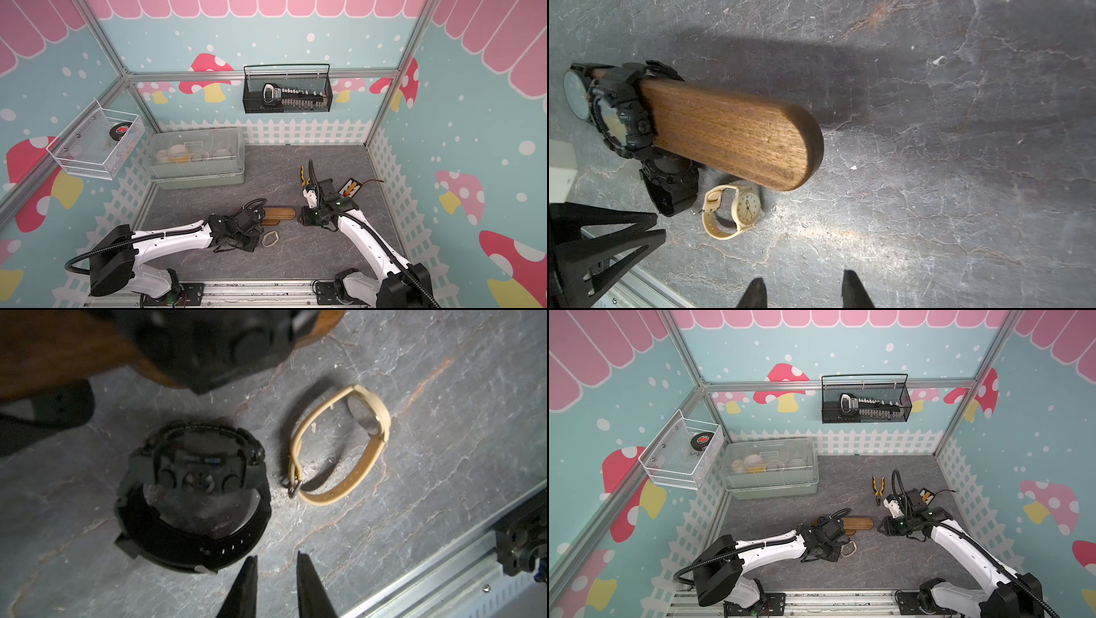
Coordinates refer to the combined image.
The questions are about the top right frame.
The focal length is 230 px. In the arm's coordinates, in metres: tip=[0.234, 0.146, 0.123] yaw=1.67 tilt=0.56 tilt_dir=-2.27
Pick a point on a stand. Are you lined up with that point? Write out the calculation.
Stand: at (732, 133)
Spot straight below the gripper: (854, 218)
Error right in the picture ≈ -0.060 m
Error up in the picture ≈ 0.065 m
Picture right, in the arm's axes = (cos(yaw), sin(yaw)) = (cos(1.67), sin(1.67)) = (-0.099, 0.995)
Picture up, in the arm's axes = (-sin(yaw), cos(yaw)) = (-0.995, -0.099)
Move = error right * picture right + error up * picture up = -0.060 * (-0.099, 0.995) + 0.065 * (-0.995, -0.099) = (-0.059, -0.066) m
New position = tip + move = (0.234, 0.146) + (-0.059, -0.066) = (0.175, 0.080) m
Length of the move = sqrt((-0.059)^2 + (-0.066)^2) = 0.089 m
Lined up (within 0.02 m)? 0.089 >= 0.02, so no
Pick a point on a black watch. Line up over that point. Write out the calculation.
Black watch: at (670, 183)
Spot straight below the gripper: (854, 218)
Error right in the picture ≈ -0.181 m
Error up in the picture ≈ 0.022 m
Picture right, in the arm's axes = (cos(yaw), sin(yaw)) = (cos(1.67), sin(1.67)) = (-0.099, 0.995)
Picture up, in the arm's axes = (-sin(yaw), cos(yaw)) = (-0.995, -0.099)
Move = error right * picture right + error up * picture up = -0.181 * (-0.099, 0.995) + 0.022 * (-0.995, -0.099) = (-0.004, -0.182) m
New position = tip + move = (0.234, 0.146) + (-0.004, -0.182) = (0.230, -0.036) m
Length of the move = sqrt((-0.004)^2 + (-0.182)^2) = 0.182 m
Lined up before the move (within 0.02 m)? 0.182 >= 0.02, so no
